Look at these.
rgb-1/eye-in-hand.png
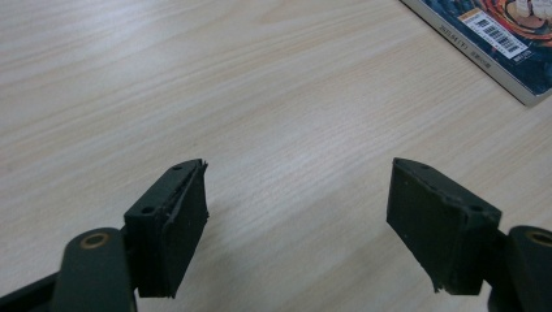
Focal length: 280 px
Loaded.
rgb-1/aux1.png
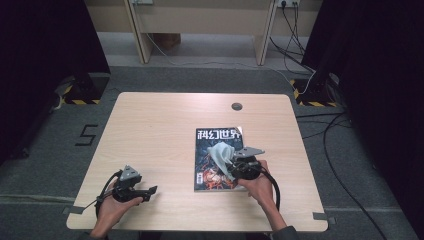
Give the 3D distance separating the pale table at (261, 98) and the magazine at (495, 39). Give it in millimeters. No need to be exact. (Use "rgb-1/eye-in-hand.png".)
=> 144 millimetres
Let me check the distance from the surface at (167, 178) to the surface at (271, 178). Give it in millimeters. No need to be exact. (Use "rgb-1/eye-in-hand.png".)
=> 54 millimetres
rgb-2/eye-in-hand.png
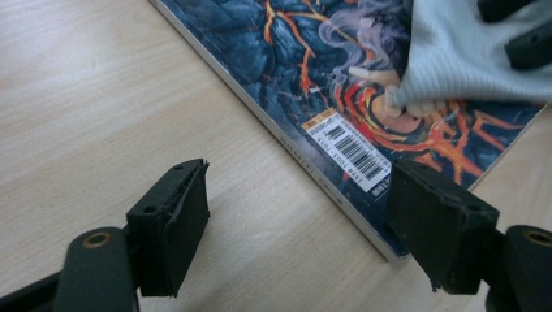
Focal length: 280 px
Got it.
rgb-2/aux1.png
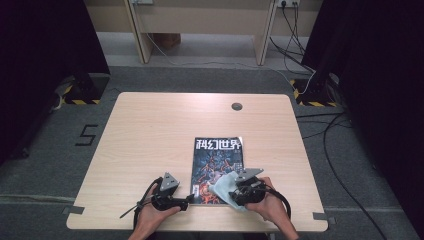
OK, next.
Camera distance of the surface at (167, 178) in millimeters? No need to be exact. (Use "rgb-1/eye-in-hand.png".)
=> 80 millimetres
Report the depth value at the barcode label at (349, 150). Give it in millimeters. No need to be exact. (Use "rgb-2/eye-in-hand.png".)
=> 121 millimetres
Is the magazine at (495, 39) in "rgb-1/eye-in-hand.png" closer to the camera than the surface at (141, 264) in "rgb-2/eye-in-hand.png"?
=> no
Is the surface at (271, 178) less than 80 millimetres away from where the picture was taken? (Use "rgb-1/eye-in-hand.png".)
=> no
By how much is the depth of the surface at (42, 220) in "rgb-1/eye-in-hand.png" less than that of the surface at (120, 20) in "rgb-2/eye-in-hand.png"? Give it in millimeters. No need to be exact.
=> 53 millimetres
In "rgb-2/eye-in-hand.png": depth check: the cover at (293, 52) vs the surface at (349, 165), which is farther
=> the cover at (293, 52)
